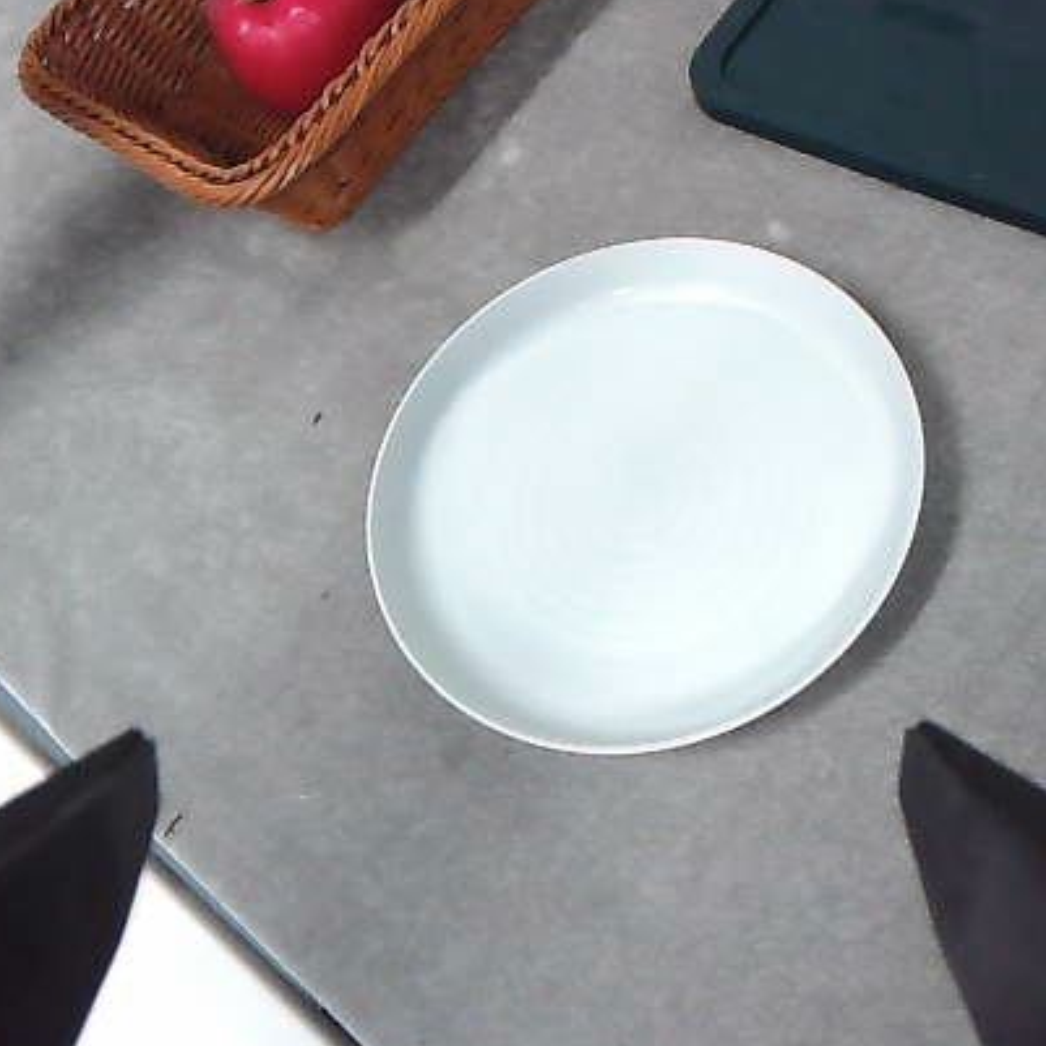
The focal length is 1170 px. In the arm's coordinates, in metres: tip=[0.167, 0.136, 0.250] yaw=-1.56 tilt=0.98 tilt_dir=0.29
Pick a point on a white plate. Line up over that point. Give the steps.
White plate: pixel (650, 473)
Going straight down, the gripper lands at: (852, 1034)
Gap right in the image ≈ -0.041 m
Gap up in the image ≈ 0.170 m
Image right, in the arm's axes = (cos(yaw), sin(yaw)) = (cos(-1.56), sin(-1.56)) = (0.011, -1.000)
Image up, in the arm's axes = (-sin(yaw), cos(yaw)) = (1.000, 0.011)
Move = gap right × image right + gap up × image up = -0.041 × (0.011, -1.000) + 0.170 × (1.000, 0.011) = (0.170, 0.043) m
Target = tip + move = (0.167, 0.136) + (0.170, 0.043) = (0.337, 0.179) m
Distance to move = √(0.170² + 0.043²) = 0.175 m
Lined up before the move (within 0.02 m)? 0.175 ≥ 0.02, so no
